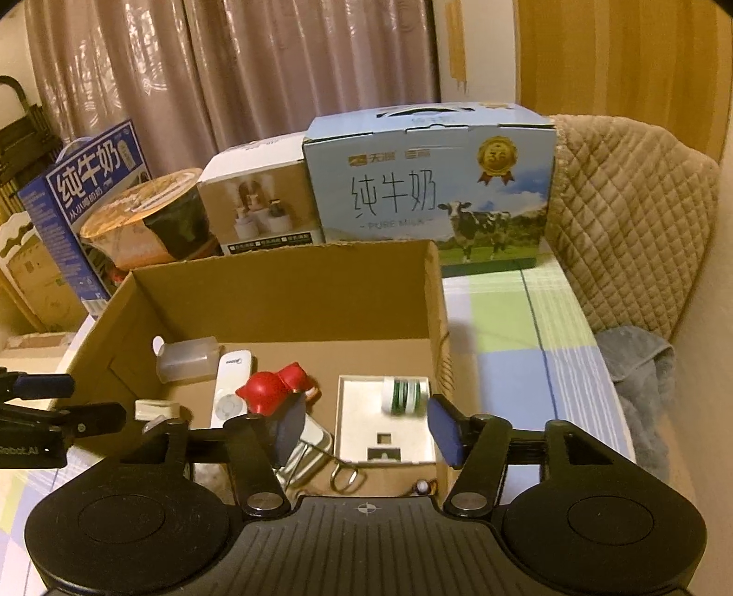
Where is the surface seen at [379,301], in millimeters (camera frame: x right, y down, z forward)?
(13, 3, 332)

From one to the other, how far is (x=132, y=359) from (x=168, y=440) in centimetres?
32.1

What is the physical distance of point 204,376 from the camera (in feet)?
1.194

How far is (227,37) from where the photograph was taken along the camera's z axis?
3.048ft

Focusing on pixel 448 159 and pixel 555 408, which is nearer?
pixel 555 408

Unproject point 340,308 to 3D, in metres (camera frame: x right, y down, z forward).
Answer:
(-0.025, 0.010, 0.342)

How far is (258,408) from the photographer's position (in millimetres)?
292

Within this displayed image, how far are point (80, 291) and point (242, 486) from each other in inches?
23.01

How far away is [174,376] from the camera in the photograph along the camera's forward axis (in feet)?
1.159

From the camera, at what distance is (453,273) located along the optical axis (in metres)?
0.435

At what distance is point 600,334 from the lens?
558 mm

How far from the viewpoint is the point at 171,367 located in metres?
0.352

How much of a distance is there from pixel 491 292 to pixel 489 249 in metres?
0.053

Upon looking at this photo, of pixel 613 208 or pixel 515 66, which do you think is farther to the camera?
pixel 613 208

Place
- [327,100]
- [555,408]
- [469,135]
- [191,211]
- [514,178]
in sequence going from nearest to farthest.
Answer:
1. [555,408]
2. [469,135]
3. [514,178]
4. [191,211]
5. [327,100]

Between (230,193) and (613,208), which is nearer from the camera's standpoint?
(230,193)

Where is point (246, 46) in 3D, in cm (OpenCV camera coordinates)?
(-43.3, -92.5, 96.8)

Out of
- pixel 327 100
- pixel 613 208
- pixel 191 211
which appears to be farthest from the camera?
pixel 327 100

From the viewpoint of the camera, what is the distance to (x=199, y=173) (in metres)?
0.385

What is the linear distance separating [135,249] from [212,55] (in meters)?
1.040

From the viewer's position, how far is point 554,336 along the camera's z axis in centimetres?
34.7

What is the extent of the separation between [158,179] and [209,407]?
1.058 ft

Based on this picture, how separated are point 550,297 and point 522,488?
0.254 metres
